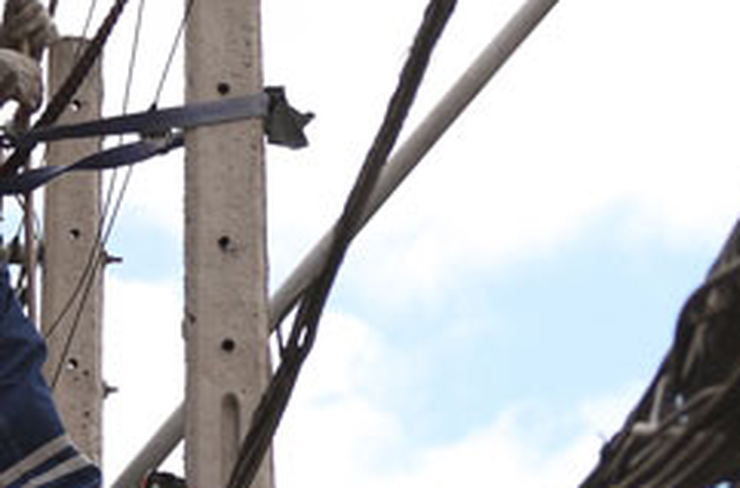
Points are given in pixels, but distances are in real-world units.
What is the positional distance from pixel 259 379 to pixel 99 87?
7.15 m

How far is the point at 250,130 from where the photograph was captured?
47.7 ft

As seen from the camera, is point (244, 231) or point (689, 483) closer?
point (689, 483)

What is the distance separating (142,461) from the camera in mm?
15189

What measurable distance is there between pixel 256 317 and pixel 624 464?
5.47 m

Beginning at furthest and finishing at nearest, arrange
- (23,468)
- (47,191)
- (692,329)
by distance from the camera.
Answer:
(47,191), (23,468), (692,329)

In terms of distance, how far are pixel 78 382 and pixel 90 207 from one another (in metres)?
0.81

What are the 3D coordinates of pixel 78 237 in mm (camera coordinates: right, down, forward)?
(-1161, -24, 21342)

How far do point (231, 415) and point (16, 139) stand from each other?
97 centimetres

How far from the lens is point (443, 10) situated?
10334mm

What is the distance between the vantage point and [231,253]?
14.3 metres

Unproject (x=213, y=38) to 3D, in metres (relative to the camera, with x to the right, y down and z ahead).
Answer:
(-0.43, -0.56, 14.72)

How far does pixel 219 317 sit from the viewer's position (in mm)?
14131

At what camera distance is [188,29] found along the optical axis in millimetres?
14800

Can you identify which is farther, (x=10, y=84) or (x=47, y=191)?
(x=47, y=191)

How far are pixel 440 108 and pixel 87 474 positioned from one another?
132 cm

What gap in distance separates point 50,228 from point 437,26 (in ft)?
36.7

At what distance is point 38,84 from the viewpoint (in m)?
13.8

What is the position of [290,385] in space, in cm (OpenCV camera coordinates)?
(-19, 33, 1247)

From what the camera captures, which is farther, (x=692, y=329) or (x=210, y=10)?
(x=210, y=10)

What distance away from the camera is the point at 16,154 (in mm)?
15720

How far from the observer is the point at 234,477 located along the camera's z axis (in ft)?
42.4

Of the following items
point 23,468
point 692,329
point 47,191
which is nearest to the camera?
point 692,329
